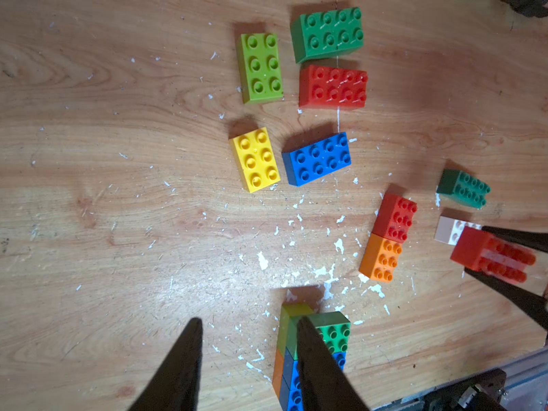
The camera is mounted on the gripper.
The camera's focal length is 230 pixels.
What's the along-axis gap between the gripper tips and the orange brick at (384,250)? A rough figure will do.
approx. 6 inches
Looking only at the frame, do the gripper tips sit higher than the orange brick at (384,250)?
no
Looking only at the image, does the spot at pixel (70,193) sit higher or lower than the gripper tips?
higher
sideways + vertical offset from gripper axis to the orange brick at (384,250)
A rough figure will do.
right by 6 inches, down by 3 inches
